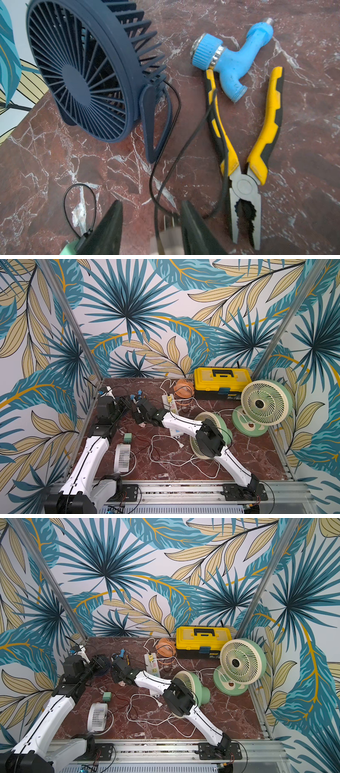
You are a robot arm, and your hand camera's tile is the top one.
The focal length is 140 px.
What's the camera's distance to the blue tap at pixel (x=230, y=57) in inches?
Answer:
Roughly 6.7 inches
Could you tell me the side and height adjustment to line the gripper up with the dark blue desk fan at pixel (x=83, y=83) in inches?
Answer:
Left: 2.4 inches and up: 2.5 inches
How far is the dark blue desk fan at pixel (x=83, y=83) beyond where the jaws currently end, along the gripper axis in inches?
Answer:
Roughly 2.6 inches
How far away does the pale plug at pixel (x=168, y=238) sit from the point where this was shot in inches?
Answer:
Roughly 5.8 inches
